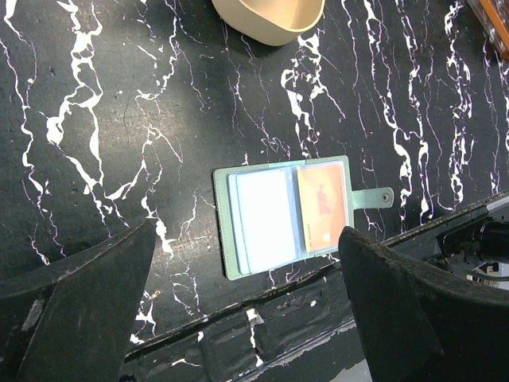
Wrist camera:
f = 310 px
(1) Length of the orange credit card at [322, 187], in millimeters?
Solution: Roughly 87 millimeters.
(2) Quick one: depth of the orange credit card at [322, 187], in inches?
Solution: About 13.0 inches from the camera.
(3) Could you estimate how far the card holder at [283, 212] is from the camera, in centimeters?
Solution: It's 30.9 centimeters away.
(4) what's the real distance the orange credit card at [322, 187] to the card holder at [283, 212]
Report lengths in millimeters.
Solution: About 54 millimeters, straight-line.
